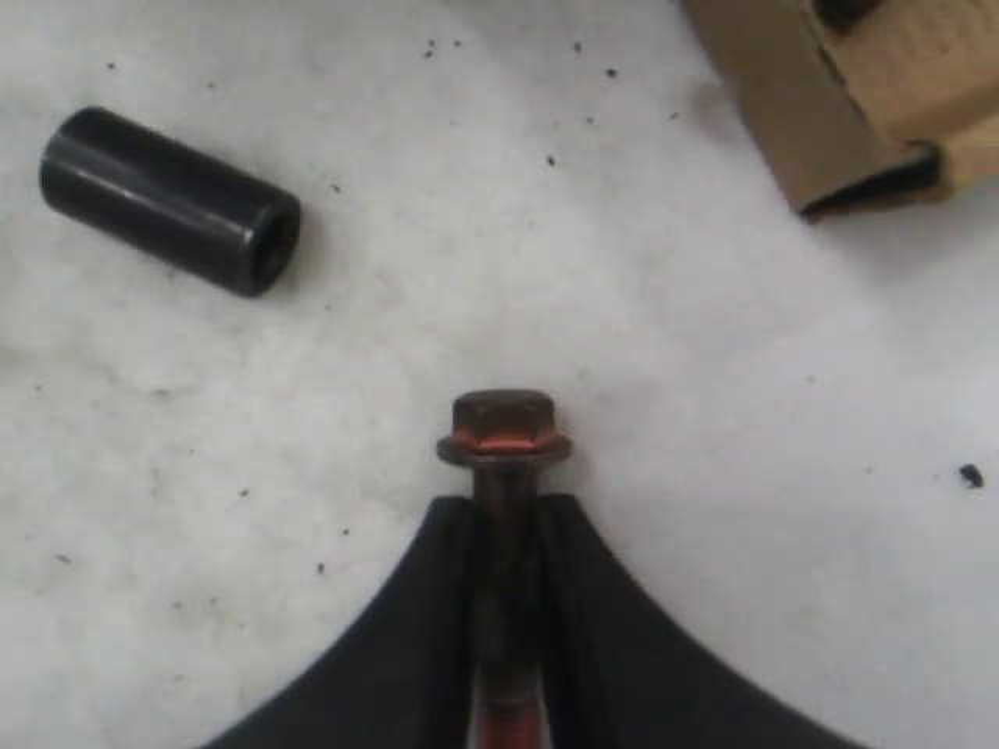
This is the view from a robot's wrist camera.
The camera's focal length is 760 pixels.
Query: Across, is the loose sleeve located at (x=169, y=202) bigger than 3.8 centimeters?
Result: no
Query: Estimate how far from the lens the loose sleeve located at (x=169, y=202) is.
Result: approx. 11.2 centimeters
